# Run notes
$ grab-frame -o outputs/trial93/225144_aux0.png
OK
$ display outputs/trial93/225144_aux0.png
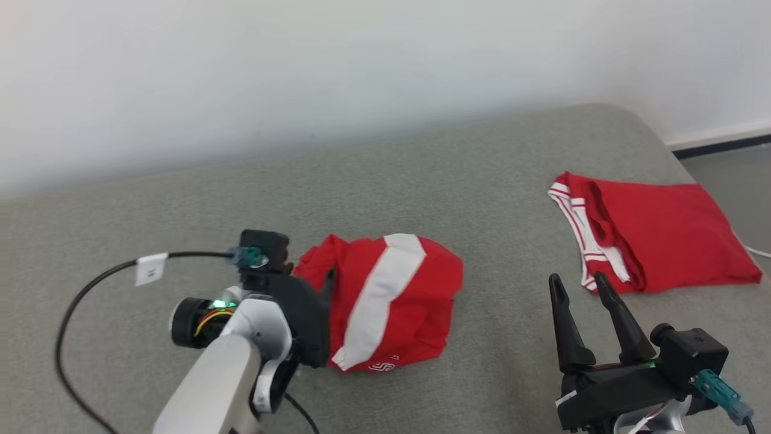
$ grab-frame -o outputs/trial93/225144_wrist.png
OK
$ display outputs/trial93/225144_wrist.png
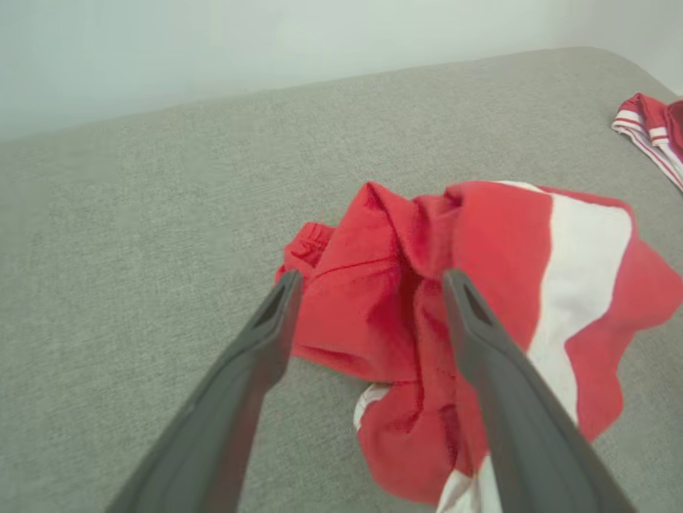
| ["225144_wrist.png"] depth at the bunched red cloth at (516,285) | 12.1 centimeters. |
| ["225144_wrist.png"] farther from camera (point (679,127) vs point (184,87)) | Point (184,87). |
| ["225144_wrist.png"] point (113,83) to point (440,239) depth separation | 28.3 centimeters. |
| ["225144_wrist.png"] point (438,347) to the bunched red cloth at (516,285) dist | 4.0 centimeters. |
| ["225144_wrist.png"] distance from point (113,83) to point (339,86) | 27.6 centimeters. |
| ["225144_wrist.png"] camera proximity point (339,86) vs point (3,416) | Point (3,416). |
